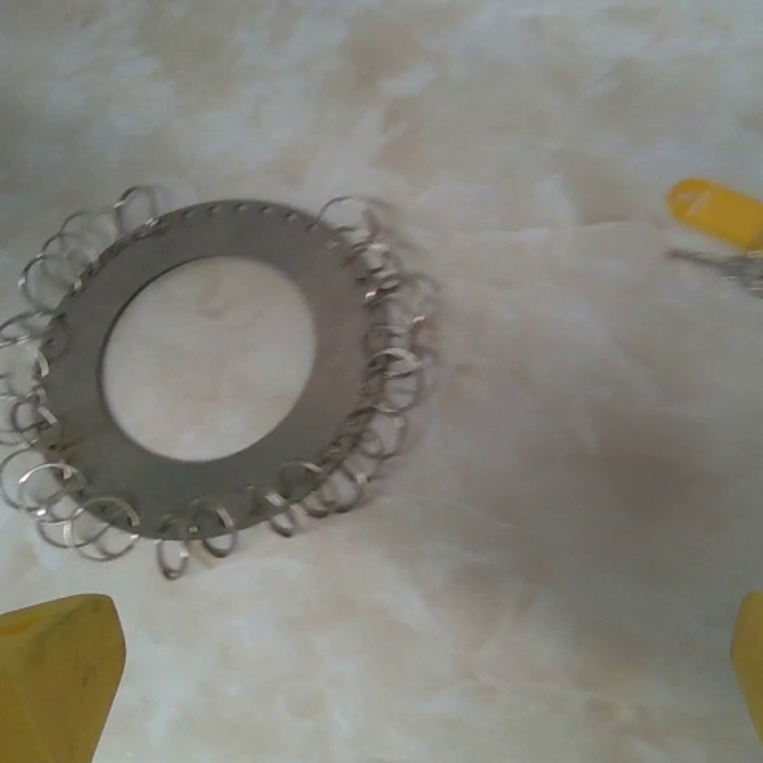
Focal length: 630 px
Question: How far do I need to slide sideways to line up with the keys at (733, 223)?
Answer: Right: 11.6 cm

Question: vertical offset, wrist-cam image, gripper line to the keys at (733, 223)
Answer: Up: 2.7 cm

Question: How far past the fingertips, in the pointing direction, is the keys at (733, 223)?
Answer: Approx. 16.7 cm

